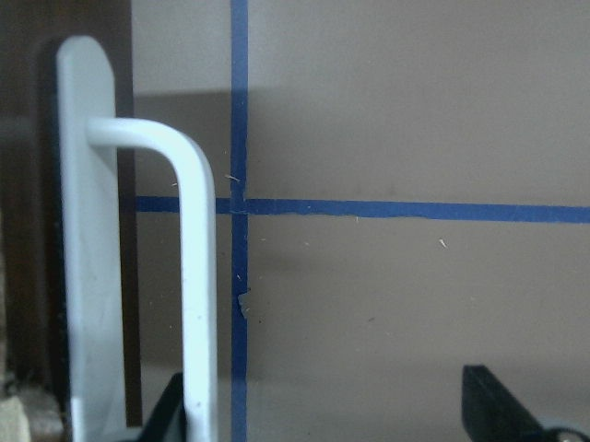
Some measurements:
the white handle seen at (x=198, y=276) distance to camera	5.2 inches
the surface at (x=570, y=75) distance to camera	9.6 inches
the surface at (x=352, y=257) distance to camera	10.2 inches
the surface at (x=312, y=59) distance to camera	9.9 inches
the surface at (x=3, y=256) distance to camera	4.8 inches
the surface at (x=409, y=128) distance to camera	9.9 inches
